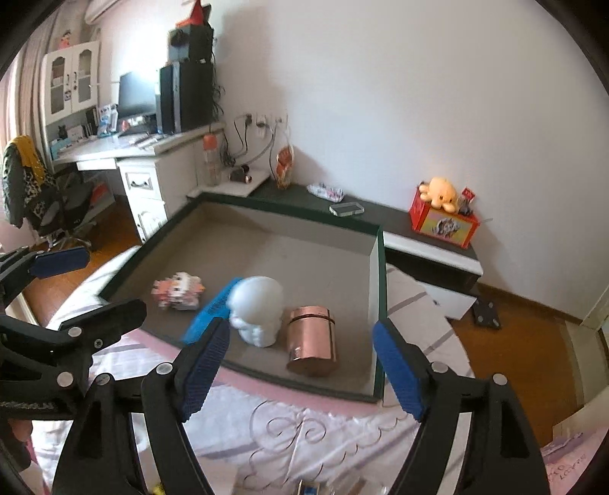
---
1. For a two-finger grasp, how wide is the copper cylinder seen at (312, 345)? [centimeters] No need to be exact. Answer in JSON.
{"result_cm": 4}
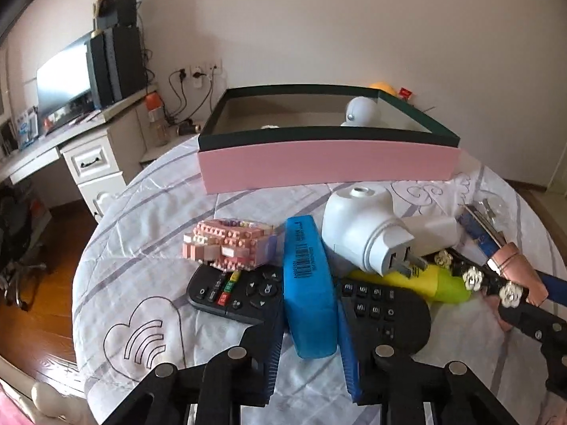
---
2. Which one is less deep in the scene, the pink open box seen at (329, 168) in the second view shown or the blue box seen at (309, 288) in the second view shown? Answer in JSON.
{"result": "blue box"}
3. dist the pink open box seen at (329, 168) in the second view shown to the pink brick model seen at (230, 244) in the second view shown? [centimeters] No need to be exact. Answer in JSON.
{"result_cm": 14}
